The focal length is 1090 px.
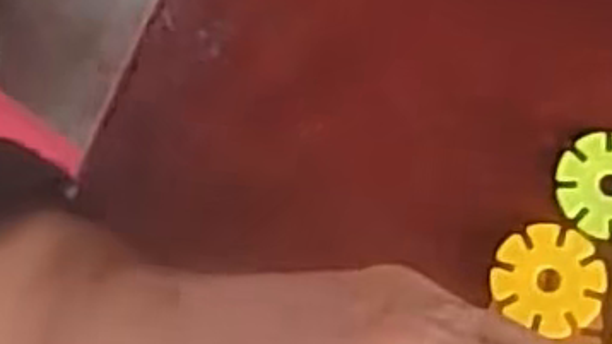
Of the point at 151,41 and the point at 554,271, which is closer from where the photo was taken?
the point at 554,271

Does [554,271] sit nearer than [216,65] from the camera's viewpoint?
Yes

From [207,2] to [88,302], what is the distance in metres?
0.130

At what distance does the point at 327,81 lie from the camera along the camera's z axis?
331mm

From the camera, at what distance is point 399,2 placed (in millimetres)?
334

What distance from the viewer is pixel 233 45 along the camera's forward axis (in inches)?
13.22

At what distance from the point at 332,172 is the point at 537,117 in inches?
2.49

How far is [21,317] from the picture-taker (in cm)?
23.4

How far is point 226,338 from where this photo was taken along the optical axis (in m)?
0.230

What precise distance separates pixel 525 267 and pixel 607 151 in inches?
1.69

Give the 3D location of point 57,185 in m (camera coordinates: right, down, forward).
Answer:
(-0.057, 0.003, 0.261)

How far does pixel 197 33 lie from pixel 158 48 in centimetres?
1.3

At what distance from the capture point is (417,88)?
328 mm

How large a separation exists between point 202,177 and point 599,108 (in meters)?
0.119

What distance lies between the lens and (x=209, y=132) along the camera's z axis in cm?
33.1

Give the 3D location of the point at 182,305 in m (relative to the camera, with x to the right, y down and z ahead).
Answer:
(-0.026, 0.029, 0.237)

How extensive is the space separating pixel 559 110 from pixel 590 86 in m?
0.012

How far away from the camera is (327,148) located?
0.327 metres

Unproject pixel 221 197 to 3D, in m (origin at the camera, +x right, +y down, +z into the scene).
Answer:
(-0.025, 0.008, 0.326)

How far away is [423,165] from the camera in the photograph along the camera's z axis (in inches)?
12.71
